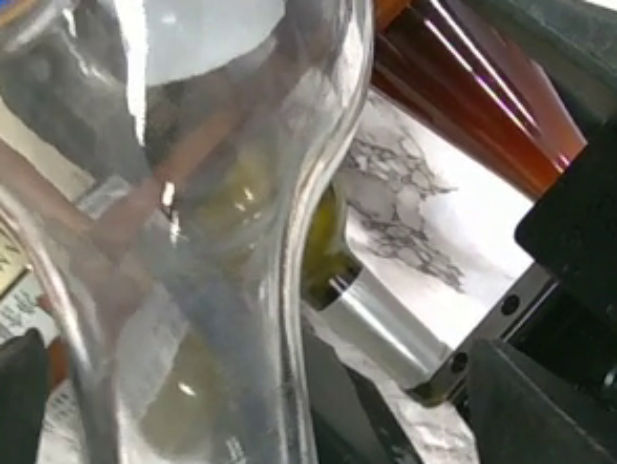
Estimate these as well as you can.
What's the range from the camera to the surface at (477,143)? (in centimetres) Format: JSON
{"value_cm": 31.8}
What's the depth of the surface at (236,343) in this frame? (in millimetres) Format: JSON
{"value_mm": 115}
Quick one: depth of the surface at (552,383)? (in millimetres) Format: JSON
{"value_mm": 119}
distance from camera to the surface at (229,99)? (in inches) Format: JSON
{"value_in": 4.8}
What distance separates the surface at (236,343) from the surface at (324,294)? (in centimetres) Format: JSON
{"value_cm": 23.5}
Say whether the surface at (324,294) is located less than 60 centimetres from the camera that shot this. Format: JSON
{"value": true}
